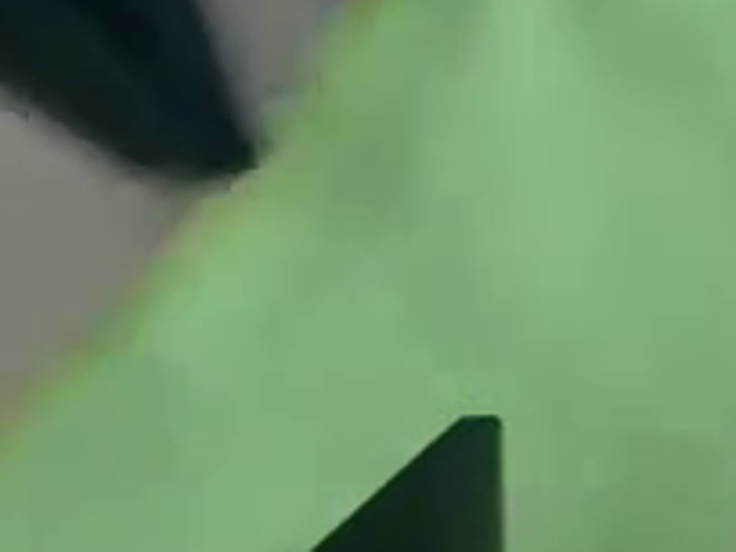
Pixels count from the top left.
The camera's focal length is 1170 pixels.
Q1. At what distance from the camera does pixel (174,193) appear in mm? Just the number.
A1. 198

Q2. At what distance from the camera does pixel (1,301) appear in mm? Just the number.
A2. 208

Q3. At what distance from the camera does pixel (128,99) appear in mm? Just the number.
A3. 128

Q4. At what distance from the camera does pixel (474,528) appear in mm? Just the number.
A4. 86

